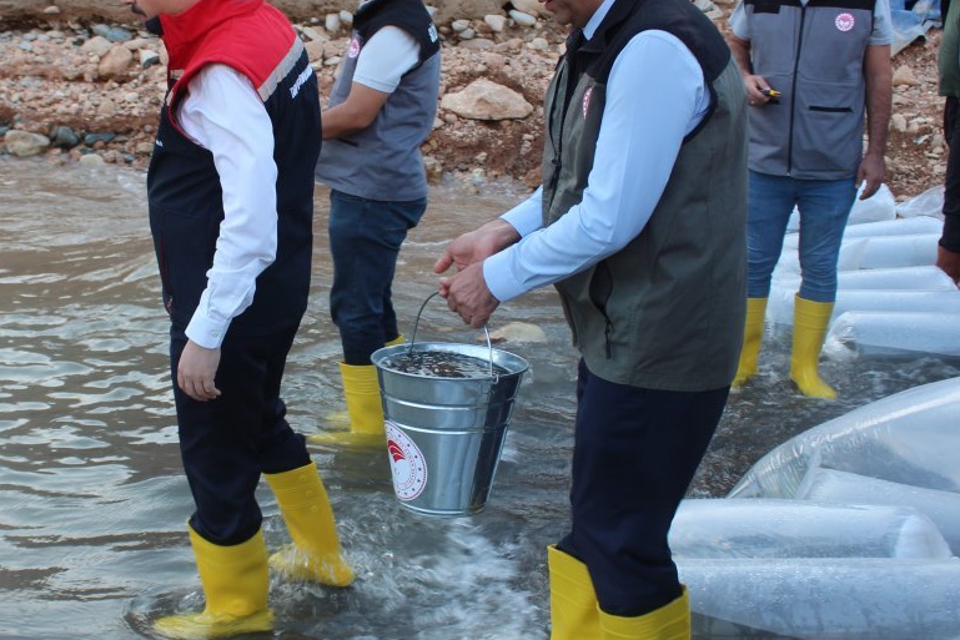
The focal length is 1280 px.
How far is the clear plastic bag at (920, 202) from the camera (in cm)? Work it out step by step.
Edge pixels: (896, 207), (942, 207)
Real size ~ 28.7 cm
Apparent size = 942 - 896 = 46 px
Depth = focal length * real size / apparent size = 1280 * 28.7 / 46 = 798.6 cm
